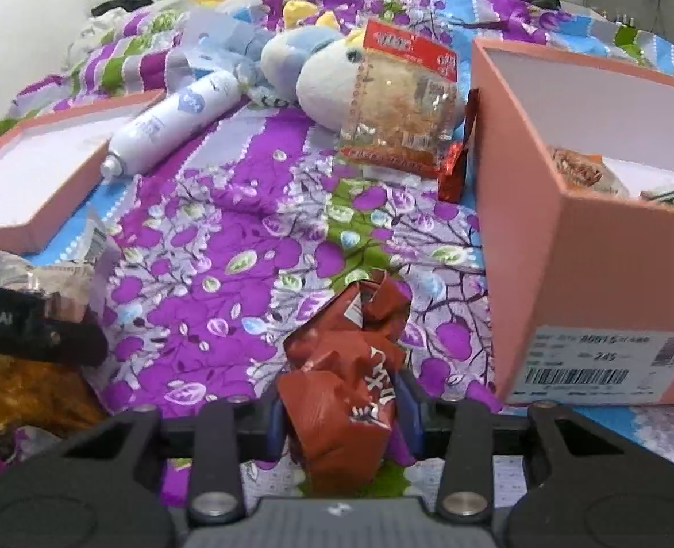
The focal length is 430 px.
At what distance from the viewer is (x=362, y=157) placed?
0.386 metres

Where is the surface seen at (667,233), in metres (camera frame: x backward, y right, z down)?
(-0.116, 0.116, -0.015)

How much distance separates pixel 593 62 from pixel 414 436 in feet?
1.459

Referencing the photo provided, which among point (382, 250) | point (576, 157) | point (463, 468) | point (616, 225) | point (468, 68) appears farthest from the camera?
point (468, 68)

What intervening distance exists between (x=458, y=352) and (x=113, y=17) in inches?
79.63

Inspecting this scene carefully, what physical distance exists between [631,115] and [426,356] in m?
0.395

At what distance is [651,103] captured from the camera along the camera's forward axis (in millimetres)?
355

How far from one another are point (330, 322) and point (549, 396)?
11.5 cm

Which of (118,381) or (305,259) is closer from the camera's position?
(118,381)

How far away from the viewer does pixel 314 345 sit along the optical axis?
0.147 meters

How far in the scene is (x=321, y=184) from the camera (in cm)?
36.1

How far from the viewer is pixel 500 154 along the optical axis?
0.745ft

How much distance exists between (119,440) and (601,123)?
50.5 cm

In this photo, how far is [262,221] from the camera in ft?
1.003

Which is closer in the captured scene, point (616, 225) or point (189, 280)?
point (616, 225)

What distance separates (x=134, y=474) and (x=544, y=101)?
472 mm

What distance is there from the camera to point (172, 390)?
0.213m

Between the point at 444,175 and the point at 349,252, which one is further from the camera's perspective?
the point at 444,175

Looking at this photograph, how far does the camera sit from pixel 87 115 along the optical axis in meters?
0.574

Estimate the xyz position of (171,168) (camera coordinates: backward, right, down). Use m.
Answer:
(-0.421, -0.176, -0.112)

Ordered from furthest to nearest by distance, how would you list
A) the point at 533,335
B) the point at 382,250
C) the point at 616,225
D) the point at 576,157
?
the point at 576,157 > the point at 382,250 > the point at 533,335 > the point at 616,225

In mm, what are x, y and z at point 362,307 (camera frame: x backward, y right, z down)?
(-162, 10, 13)

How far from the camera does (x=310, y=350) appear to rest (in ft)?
0.478
